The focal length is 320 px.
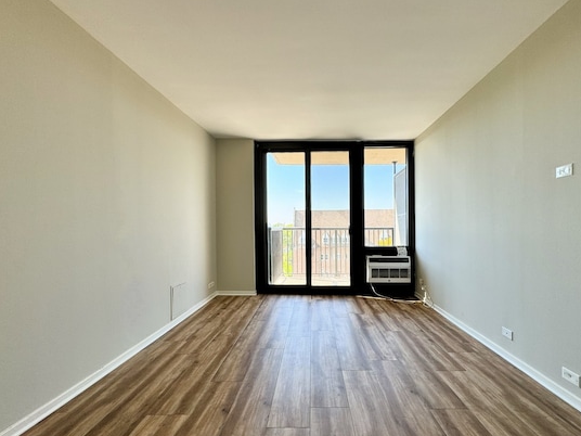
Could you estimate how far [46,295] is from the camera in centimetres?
200

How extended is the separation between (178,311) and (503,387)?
3286 millimetres

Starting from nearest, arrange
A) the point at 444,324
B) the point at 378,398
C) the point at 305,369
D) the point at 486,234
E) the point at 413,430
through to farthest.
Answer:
the point at 413,430 → the point at 378,398 → the point at 305,369 → the point at 486,234 → the point at 444,324

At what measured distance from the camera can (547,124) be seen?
82.4 inches

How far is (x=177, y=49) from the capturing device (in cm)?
260

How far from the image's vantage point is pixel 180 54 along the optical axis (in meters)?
2.68

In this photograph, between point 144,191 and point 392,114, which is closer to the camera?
point 144,191

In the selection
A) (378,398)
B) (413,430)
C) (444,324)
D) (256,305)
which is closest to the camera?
(413,430)

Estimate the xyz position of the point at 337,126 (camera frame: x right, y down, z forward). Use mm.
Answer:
(672, -1270, 4438)

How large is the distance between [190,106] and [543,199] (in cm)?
361

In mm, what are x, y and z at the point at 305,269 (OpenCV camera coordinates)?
(266, 898, 5410)

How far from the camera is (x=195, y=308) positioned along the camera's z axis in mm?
4293

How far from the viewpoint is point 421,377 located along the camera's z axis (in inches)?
87.4

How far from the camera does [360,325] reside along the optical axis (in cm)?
351

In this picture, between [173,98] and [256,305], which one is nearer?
[173,98]

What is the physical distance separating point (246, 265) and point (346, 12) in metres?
3.91

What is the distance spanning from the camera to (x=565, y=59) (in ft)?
6.41

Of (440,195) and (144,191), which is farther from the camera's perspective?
(440,195)

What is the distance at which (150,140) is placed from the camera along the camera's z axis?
10.8 feet

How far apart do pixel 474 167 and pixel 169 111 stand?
334cm

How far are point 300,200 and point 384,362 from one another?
3.32 meters

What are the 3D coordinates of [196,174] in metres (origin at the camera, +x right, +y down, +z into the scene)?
(-1.28, -0.60, 4.50)

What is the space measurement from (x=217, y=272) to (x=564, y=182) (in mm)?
4565
